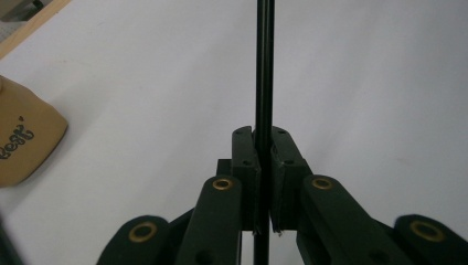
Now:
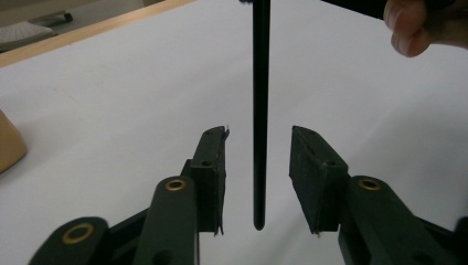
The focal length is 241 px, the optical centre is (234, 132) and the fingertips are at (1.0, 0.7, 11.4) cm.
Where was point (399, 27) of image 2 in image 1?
out of view
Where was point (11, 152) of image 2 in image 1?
[56, 125]
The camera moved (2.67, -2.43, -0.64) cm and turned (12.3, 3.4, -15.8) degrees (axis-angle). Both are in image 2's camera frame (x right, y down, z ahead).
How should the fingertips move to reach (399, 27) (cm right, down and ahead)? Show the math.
Match in image 1: out of view, so can't triangulate
Estimated depth: about 13.4 cm
Right of the camera: about 9.3 cm
Down from the camera: about -6.0 cm
From the fingertips = (right, down, depth) - fingertips = (9.3, -6.0, 13.4) - (1.0, 0.7, 11.4) = (8.3, -6.7, 2.0) cm
Between the fingers? no
